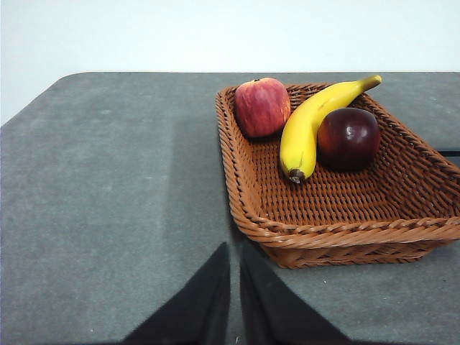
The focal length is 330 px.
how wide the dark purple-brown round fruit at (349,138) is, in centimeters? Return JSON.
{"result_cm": 6.3}

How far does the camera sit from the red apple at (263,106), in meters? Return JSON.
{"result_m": 0.381}

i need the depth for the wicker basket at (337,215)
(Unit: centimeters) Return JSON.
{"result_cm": 30.4}

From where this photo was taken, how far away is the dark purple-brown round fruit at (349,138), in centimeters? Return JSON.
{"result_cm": 33.3}

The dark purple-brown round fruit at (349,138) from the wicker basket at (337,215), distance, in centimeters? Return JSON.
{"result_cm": 8.3}

